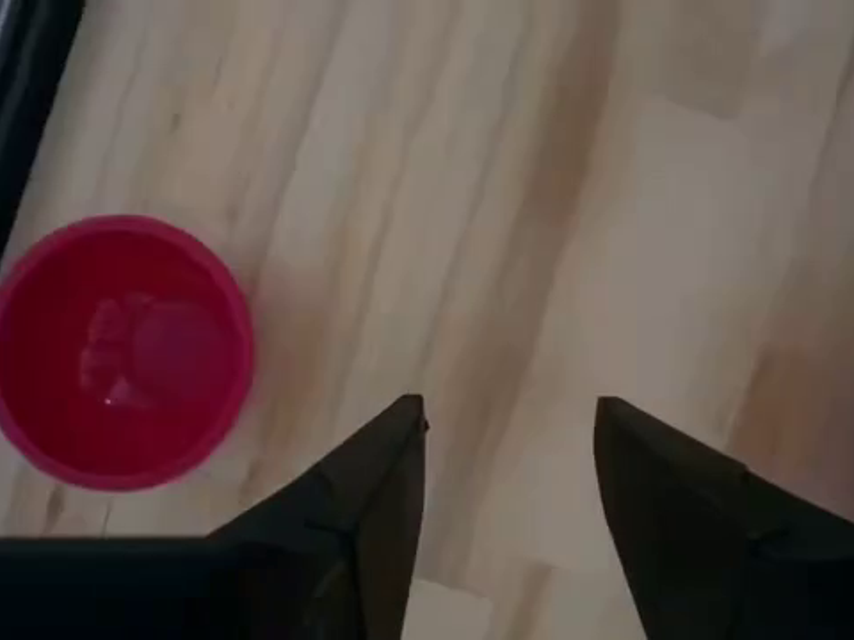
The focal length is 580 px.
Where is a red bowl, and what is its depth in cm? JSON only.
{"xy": [116, 345], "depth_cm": 27.7}
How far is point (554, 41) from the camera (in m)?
0.293
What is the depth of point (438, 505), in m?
0.287
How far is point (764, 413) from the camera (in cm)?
28.3
